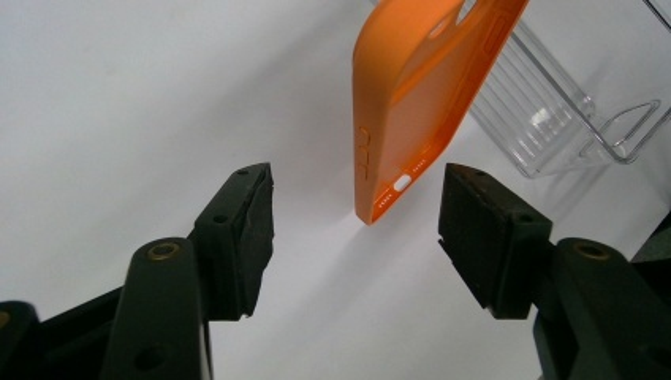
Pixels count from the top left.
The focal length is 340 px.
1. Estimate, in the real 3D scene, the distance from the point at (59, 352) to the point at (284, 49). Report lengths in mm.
225 millimeters
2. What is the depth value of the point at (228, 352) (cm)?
21.3 centimeters
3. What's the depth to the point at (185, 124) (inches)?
8.9 inches
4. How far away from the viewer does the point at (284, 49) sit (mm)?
245 millimeters
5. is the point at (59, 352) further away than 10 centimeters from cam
no
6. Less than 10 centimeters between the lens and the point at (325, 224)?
no
